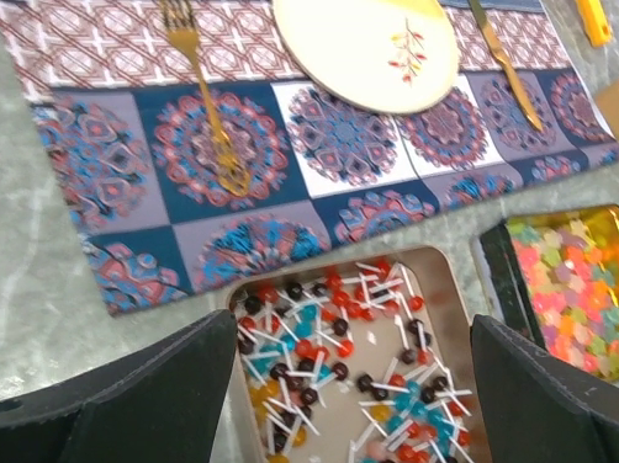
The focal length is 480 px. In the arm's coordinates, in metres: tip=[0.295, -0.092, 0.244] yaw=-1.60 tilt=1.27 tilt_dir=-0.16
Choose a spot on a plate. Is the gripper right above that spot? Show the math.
Plate: at (369, 35)
Going straight down, the gripper lands at: (250, 385)
Error right in the picture ≈ 0.090 m
Error up in the picture ≈ 0.366 m
Picture right, in the arm's axes = (cos(yaw), sin(yaw)) = (cos(-1.60), sin(-1.60)) = (-0.029, -1.000)
Picture up, in the arm's axes = (-sin(yaw), cos(yaw)) = (1.000, -0.029)
Move = error right · picture right + error up · picture up = 0.090 · (-0.029, -1.000) + 0.366 · (1.000, -0.029) = (0.363, -0.101) m
Target = tip + move = (0.295, -0.092) + (0.363, -0.101) = (0.658, -0.193) m
Distance to move = √(0.363² + (-0.101)²) = 0.377 m
Lined up (within 0.02 m)? 0.377 ≥ 0.02, so no
